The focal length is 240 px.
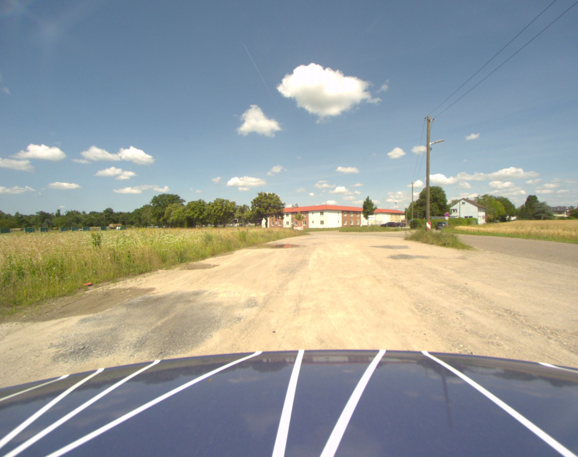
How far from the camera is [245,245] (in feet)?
56.2

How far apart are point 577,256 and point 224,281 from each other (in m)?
12.4

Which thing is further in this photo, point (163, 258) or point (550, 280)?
point (163, 258)

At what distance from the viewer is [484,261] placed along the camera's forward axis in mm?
8474

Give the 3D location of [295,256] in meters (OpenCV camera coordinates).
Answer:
(0.36, 1.40, 12.13)

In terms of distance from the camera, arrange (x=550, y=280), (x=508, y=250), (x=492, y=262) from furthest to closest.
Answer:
(x=508, y=250)
(x=492, y=262)
(x=550, y=280)

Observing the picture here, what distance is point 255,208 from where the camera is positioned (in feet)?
206

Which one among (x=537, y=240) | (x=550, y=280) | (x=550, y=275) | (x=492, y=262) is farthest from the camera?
(x=537, y=240)

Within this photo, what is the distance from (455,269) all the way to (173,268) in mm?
9990

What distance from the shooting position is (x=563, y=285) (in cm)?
526

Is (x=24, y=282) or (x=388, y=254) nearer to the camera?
(x=24, y=282)

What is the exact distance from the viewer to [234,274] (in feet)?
26.7

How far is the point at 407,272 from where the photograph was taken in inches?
288

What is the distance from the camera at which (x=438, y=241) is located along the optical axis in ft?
44.0

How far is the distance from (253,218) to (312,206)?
22.8 meters

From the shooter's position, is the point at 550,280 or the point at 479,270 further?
the point at 479,270

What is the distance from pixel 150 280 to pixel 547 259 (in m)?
13.5

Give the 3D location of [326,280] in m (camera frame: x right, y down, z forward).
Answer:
(1.08, 1.49, 6.82)

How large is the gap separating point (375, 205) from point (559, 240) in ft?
104

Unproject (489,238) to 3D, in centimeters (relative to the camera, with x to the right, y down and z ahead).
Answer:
(1392, 70, 1591)

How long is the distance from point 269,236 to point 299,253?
32.3ft

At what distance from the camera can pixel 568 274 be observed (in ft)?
20.2

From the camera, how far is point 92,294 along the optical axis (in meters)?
6.19
